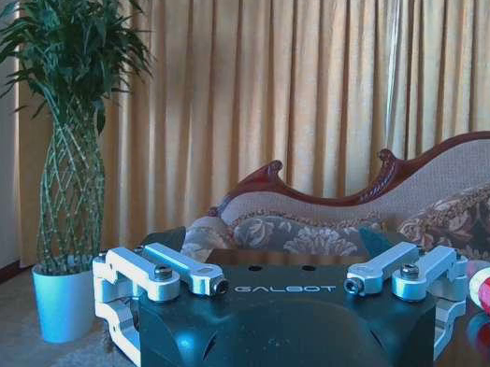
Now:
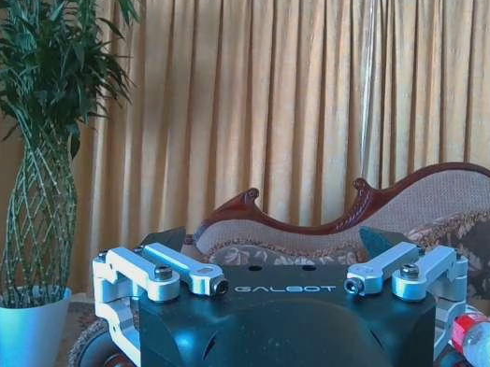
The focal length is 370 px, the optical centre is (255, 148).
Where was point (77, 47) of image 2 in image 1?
[98, 22]
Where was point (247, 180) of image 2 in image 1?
[270, 152]
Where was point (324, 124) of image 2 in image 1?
[348, 95]
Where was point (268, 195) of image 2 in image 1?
[292, 167]
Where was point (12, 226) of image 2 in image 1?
[46, 199]
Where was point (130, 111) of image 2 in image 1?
[153, 86]
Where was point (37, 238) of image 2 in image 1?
[70, 211]
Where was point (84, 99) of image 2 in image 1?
[107, 75]
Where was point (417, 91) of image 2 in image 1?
[446, 59]
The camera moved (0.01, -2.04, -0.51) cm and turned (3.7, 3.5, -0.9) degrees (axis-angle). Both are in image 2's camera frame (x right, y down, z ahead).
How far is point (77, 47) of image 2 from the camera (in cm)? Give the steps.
Match in image 1: (98, 22)
Lens distortion: small
With the camera's turn undone = (98, 22) rotated by (-3.7, -3.5, 0.9) degrees = (76, 42)
Disparity in y = 42 − 47 = -5 px, too small to triangulate
Estimated depth ≈ 158.7 cm
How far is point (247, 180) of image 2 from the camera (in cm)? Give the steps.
Match in image 1: (270, 152)
Lens distortion: small
With the camera's turn undone = (270, 152) rotated by (-3.7, -3.5, 0.9) degrees = (247, 176)
Disparity in y = 176 − 180 = -4 px, too small to triangulate
Estimated depth ≈ 246.6 cm
